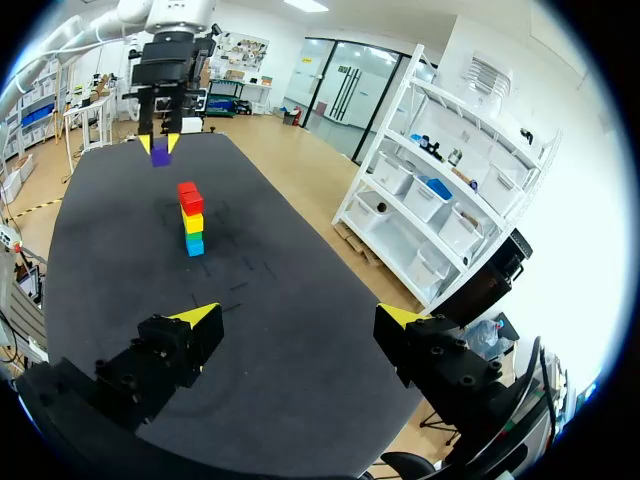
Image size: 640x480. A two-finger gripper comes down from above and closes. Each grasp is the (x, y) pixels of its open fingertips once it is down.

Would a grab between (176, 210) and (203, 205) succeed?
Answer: Yes

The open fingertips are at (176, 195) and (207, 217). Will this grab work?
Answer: Yes

